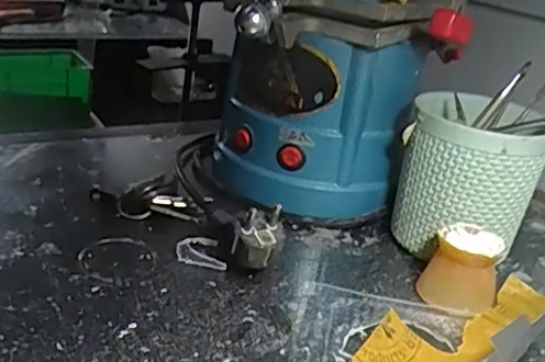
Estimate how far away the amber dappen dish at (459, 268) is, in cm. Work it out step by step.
Opposite edges: (470, 223), (451, 309)
Actual size ≈ 5.9 cm
Apparent size = √((470 - 451)² + (309 - 223)²) = 88 px
Focal length ≈ 630 px
Depth = focal length × actual size / apparent size = 630 × 5.9 / 88 = 42.2 cm
